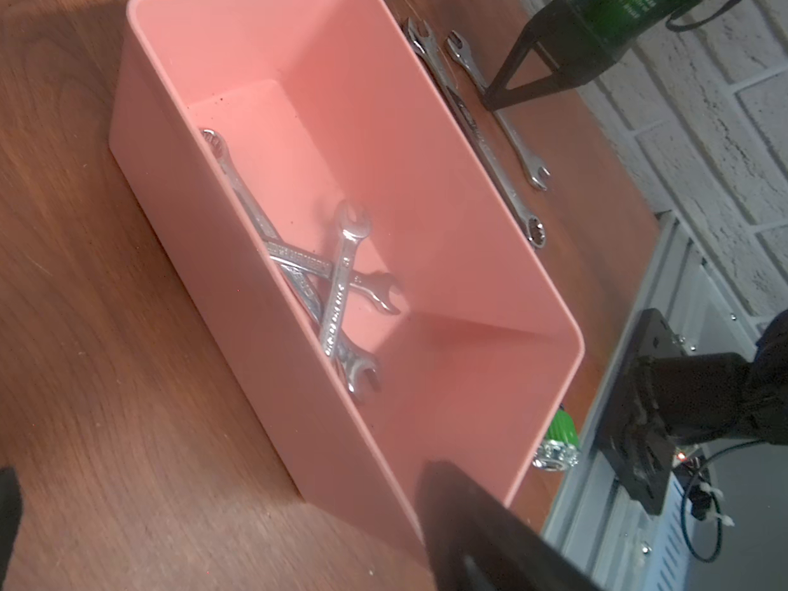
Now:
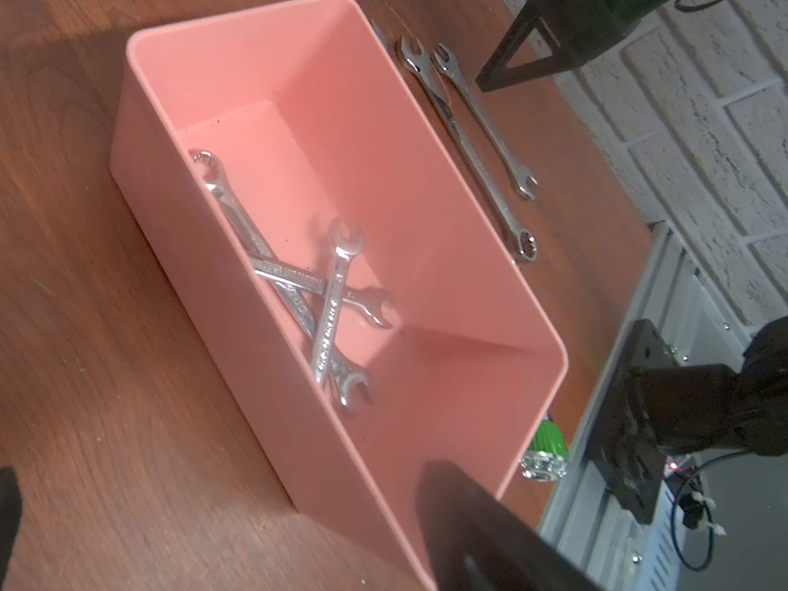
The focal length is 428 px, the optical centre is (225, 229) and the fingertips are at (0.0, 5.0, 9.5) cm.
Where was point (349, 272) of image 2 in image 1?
[357, 256]
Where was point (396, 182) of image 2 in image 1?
[407, 162]
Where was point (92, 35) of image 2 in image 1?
[90, 7]
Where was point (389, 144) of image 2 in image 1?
[400, 122]
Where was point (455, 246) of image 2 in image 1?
[467, 229]
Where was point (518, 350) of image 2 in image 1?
[532, 336]
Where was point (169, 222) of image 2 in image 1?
[172, 199]
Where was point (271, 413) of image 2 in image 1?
[278, 398]
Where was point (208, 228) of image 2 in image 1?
[215, 201]
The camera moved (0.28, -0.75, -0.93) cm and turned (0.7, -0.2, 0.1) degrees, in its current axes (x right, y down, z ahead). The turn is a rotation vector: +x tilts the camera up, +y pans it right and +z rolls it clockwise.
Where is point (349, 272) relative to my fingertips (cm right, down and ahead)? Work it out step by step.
Match in image 1: (357, 256)
Lens distortion: small, but non-square pixels can throw off triangulation
Estimated depth ≈ 29.5 cm
Right of the camera ≈ 8.6 cm
Down from the camera ≈ 2.8 cm
From the fingertips = (right, down, depth) − fingertips = (8.6, 2.8, 29.5) − (0.0, 5.0, 9.5) = (8.6, -2.2, 20.0) cm
If I closed now, would that point be between the fingertips? no
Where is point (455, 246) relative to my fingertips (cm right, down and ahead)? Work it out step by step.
Match in image 1: (467, 229)
Lens distortion: small
Corrected for the turn = (467, 229) rotated by (-0.7, 0.2, -0.1) degrees = (469, 234)
Shift in x = 469 − 455 = 14 px
Pixels from centre = 469 − 225 = 244 px
Depth = (focal length × move right − pixels from centre × move ahead) ÷ shift = (428 × 0.28 − 244 × (-0.93)) ÷ 14 = (119.84 − (-226.92)) ÷ 14 = 346.76 ÷ 14 = 24.8 cm
Right of the camera = (x − centre x) × depth ÷ focal length = (455 − 225) × 24.8 ÷ 428 = 13.3 cm
Down from the camera = (y − centre y) × depth ÷ focal length = (246 − 229) × 24.8 ÷ 428 = 1.0 cm
From the fingertips = (right, down, depth) − fingertips = (13.3, 1.0, 24.8) − (0.0, 5.0, 9.5) = (13.3, -4.0, 15.3) cm
If I closed now, would that point be between the fingertips? no
